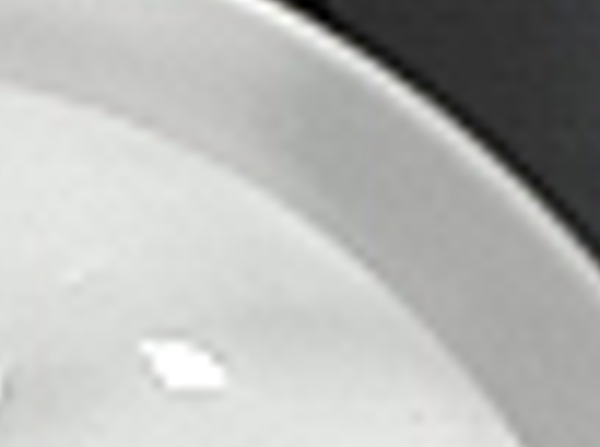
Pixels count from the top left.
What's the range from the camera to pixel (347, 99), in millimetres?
Approximately 122 mm.
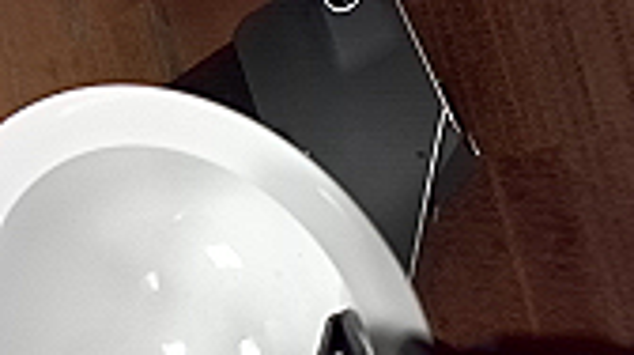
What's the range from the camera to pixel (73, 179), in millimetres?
Approximately 150 mm.
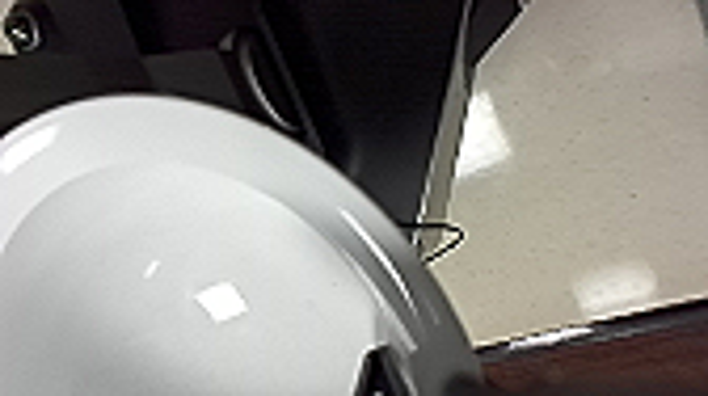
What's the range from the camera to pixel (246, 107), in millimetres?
Approximately 341 mm.
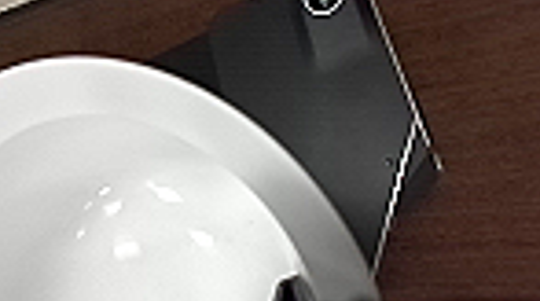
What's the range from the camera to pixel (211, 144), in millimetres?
Approximately 126 mm.
